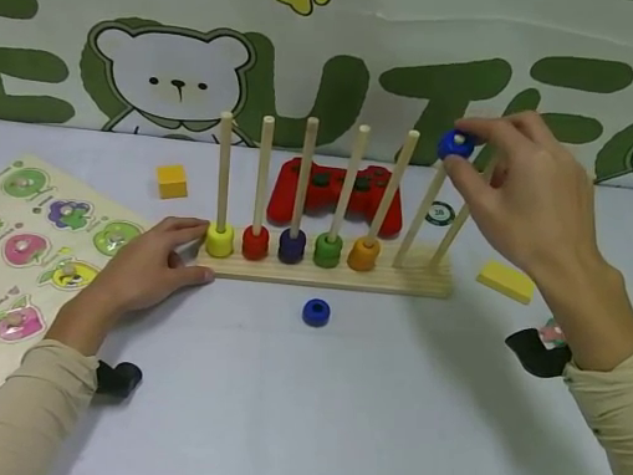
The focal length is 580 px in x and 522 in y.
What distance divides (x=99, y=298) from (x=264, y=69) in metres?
0.340

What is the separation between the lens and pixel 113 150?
71.1cm

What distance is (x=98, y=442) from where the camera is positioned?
481 mm

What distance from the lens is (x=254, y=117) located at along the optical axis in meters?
0.717

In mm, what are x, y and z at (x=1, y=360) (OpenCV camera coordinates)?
(-292, 126, 505)

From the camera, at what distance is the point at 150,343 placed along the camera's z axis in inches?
21.42

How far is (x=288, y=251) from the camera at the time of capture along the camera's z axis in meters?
0.613

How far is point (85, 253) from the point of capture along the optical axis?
0.599 m

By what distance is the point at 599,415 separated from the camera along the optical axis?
39.4cm

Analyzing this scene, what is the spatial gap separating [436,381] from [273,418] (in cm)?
17.0

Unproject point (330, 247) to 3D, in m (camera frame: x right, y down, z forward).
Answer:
(0.014, 0.012, 0.598)

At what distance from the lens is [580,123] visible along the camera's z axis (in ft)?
2.318

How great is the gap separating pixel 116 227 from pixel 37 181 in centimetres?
12.1

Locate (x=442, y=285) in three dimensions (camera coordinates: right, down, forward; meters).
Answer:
(0.135, 0.058, 0.632)

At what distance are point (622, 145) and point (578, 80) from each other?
12.8cm

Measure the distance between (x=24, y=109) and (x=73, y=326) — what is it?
0.391 metres

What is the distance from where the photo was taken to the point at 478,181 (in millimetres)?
429
